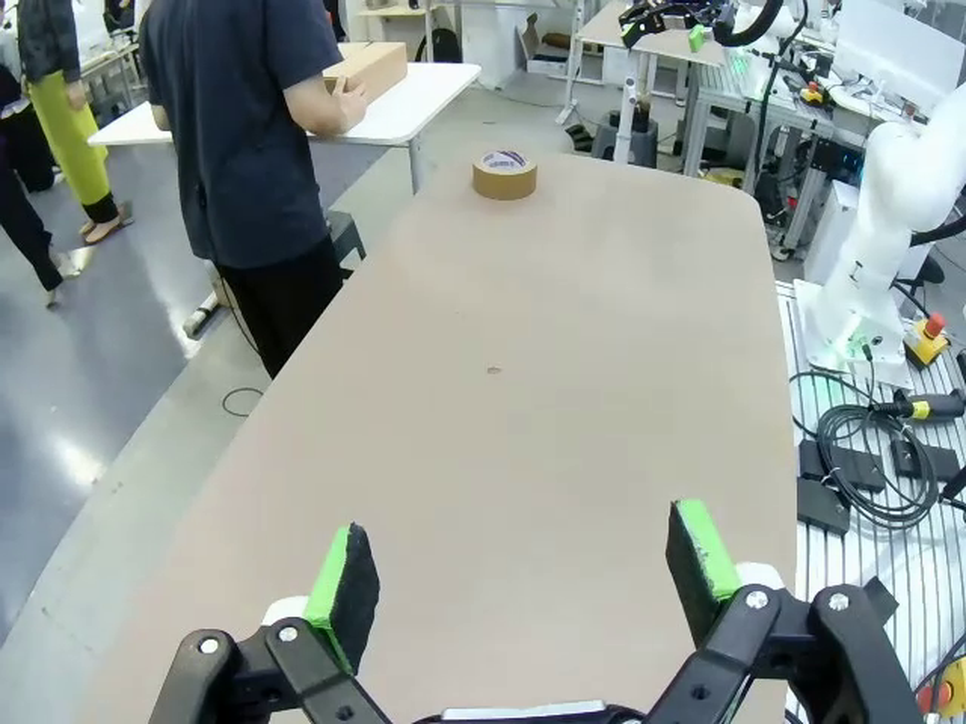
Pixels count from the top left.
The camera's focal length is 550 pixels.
Tell me the width of the tape roll seen at <504, 177> in the real world.
a) 7.9 in
b) 1.2 in
c) 2.2 in
d) 4.2 in
-> d) 4.2 in
Measure how far the cardboard box seen at <373, 64> and the tape roll seen at <504, 177> are from each other.
a) 25.8 in
b) 41.5 in
-> a) 25.8 in
How far away does the tape roll seen at <504, 177> sit from the point where this was shot?
a) 48.3 in
b) 33.6 in
-> b) 33.6 in
